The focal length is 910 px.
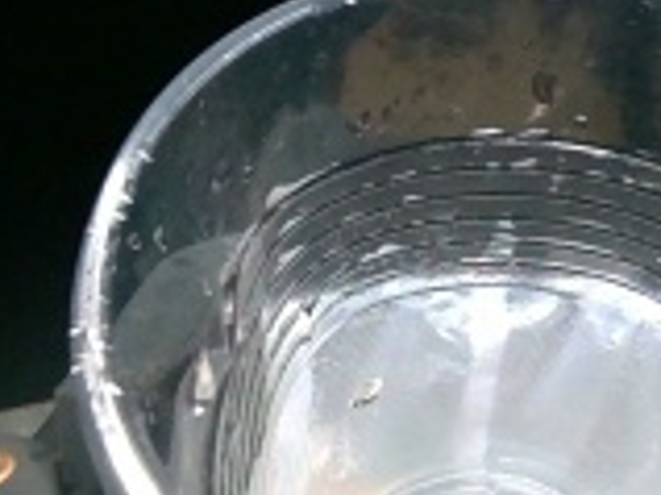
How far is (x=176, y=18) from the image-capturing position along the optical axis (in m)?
1.122

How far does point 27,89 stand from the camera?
109.4 cm

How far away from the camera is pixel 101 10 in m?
1.081

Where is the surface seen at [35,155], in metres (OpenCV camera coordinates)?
(-0.353, -0.112, 1.140)

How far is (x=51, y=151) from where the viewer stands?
114.8 centimetres

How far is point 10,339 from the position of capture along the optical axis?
1256 mm

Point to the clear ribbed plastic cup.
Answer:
[546, 363]

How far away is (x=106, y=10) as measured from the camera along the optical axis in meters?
1.082

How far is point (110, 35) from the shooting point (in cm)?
109.9

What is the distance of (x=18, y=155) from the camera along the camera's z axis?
113.2 centimetres

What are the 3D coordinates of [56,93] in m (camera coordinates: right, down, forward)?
(-0.321, -0.183, 1.110)
